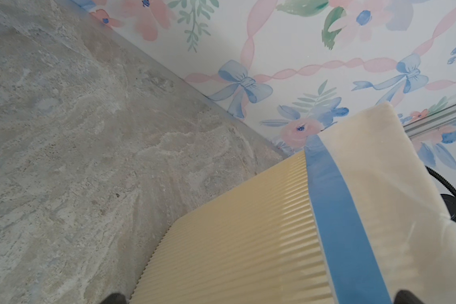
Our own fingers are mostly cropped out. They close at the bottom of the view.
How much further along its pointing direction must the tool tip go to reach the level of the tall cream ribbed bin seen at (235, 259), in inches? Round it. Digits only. 4
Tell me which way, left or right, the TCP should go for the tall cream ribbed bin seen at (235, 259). left
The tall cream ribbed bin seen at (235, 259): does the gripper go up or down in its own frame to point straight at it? down
